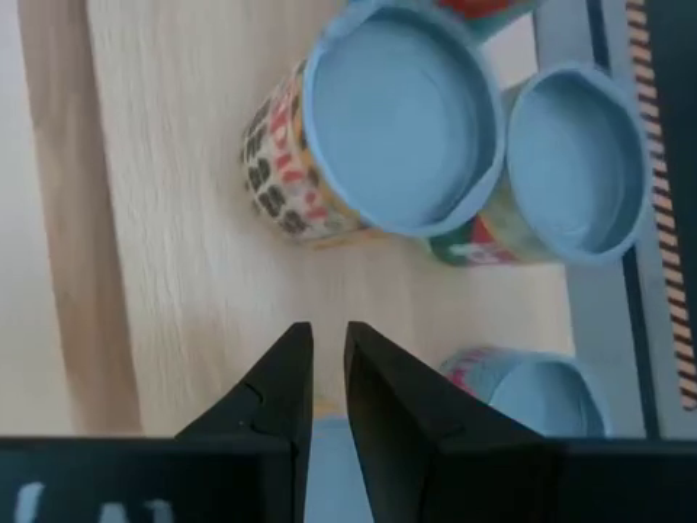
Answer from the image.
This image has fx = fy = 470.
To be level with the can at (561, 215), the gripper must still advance 50 millimeters.
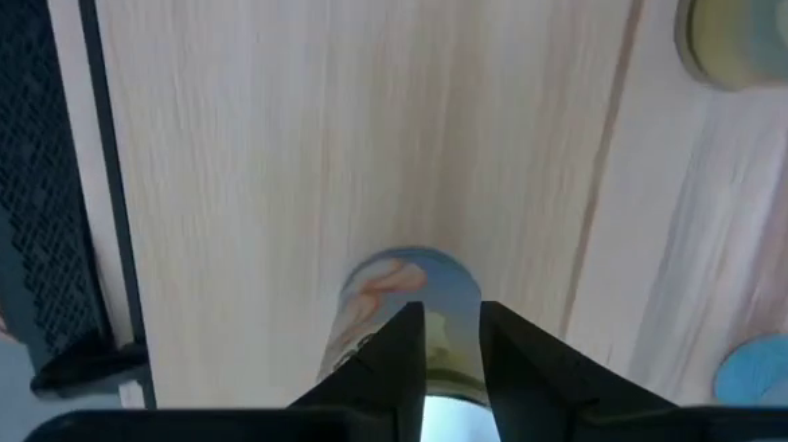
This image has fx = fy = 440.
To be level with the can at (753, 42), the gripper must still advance 92 millimeters.
